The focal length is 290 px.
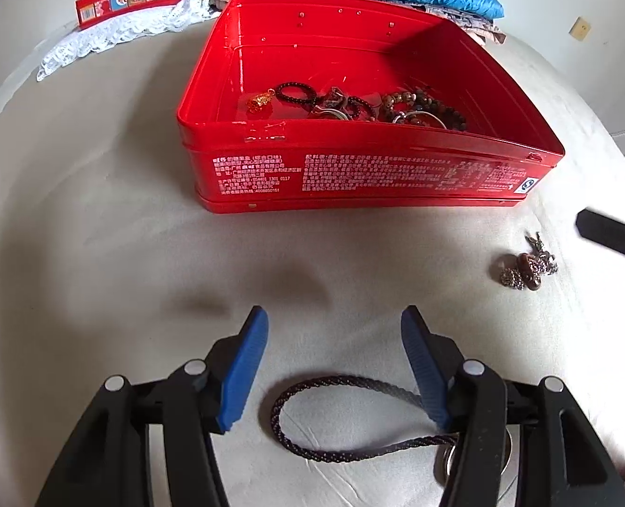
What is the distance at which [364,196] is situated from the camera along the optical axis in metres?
0.165

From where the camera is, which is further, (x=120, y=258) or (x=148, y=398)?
(x=120, y=258)

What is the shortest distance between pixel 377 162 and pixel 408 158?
0.66 inches

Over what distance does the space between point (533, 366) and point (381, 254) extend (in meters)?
0.134

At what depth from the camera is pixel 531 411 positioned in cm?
5.4

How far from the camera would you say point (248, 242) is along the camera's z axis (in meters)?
0.159

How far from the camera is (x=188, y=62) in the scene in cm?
23.5

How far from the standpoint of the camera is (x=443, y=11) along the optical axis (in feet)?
0.997

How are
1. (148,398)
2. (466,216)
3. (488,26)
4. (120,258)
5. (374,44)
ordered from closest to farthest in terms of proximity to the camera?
1. (148,398)
2. (120,258)
3. (466,216)
4. (374,44)
5. (488,26)

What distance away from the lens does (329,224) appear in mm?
169

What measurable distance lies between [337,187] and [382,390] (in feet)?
0.361

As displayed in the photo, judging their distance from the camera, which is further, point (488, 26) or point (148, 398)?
point (488, 26)

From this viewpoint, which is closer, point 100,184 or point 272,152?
point 272,152

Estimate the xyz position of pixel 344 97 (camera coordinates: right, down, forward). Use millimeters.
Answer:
(23, -122, 203)

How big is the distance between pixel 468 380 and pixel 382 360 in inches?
2.97

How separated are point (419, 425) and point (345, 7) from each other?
36.4cm

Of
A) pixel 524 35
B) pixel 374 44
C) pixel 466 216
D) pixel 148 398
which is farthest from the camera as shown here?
pixel 524 35

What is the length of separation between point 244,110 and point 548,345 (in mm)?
292

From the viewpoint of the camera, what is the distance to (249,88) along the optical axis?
0.720 feet

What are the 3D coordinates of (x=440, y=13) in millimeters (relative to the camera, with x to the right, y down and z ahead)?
(191, -376, 300)

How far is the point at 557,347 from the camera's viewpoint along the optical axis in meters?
0.147

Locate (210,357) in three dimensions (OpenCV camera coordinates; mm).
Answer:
(-33, 33, 85)

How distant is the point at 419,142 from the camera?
0.414 feet
